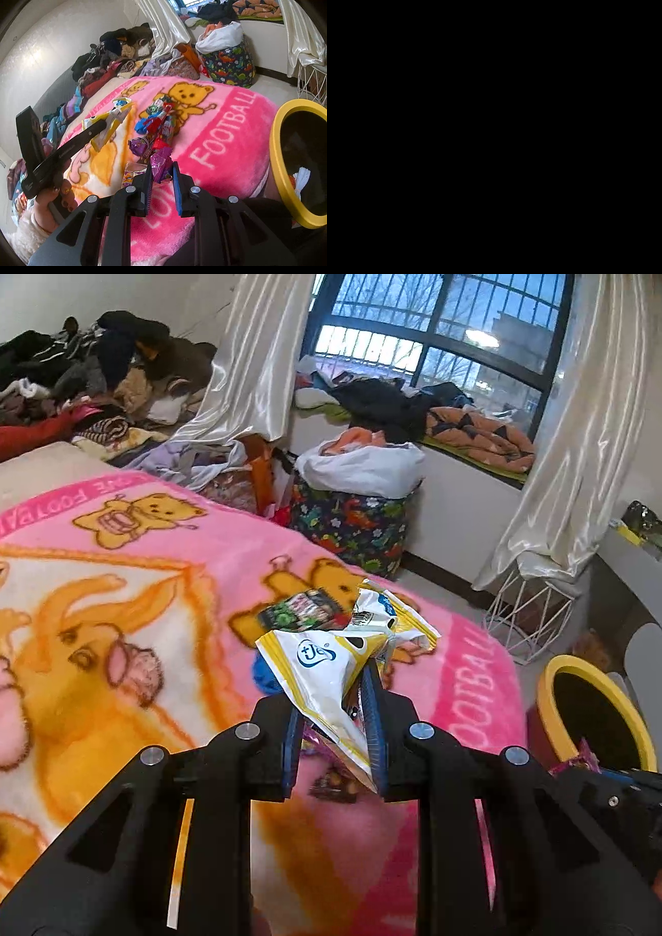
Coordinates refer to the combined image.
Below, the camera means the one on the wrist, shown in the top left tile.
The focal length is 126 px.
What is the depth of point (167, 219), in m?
0.167
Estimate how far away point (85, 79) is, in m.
1.286
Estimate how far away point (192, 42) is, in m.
1.341
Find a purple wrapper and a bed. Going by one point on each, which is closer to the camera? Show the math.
Purple wrapper: at (160, 163), depth ≈ 10.8 cm
Bed: at (225, 131), depth ≈ 23.2 cm
Comparison: 10.8 < 23.2
Answer: purple wrapper
